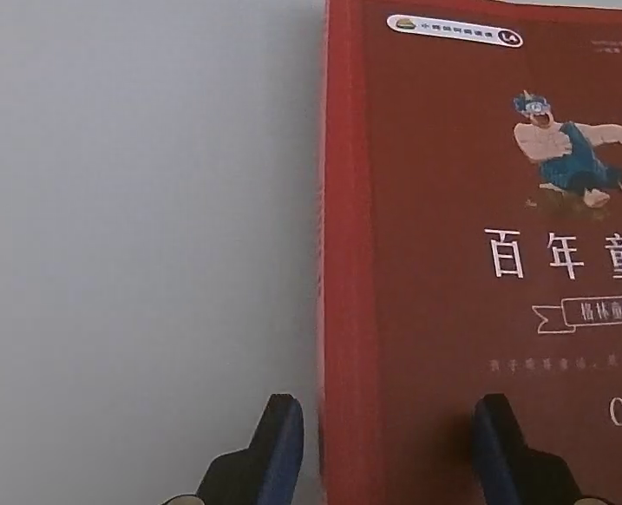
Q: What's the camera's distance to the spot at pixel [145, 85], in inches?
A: Depth: 7.7 inches.
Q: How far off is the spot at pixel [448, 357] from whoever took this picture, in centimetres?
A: Maybe 12.9 centimetres.
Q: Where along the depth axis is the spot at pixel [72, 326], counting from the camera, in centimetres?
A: Approximately 14.8 centimetres.
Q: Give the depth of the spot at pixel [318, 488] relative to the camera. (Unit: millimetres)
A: Maybe 127 millimetres.
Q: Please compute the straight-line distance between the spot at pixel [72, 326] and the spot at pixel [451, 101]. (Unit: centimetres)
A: 14.2 centimetres or so.
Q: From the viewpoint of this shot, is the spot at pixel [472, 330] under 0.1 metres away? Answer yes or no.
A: No
